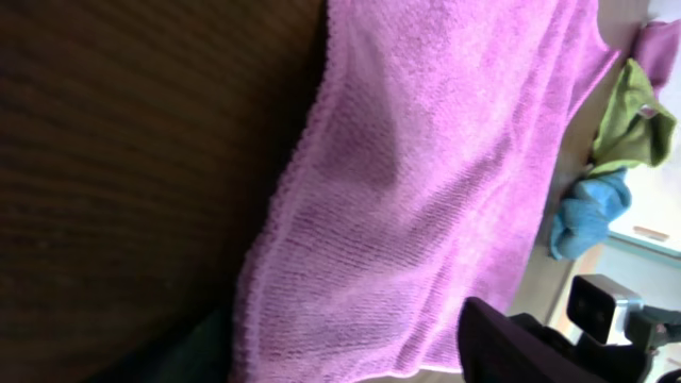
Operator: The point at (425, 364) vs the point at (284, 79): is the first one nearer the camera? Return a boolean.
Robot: false
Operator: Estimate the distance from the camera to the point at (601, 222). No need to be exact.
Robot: ~46 centimetres
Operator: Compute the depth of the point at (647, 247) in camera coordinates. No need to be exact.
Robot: ~215 centimetres
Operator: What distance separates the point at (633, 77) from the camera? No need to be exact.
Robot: ~50 centimetres
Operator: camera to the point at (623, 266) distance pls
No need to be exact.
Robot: ~224 centimetres
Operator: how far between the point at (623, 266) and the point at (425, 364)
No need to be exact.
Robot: ~272 centimetres
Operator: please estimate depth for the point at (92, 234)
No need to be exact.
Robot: ~7 centimetres
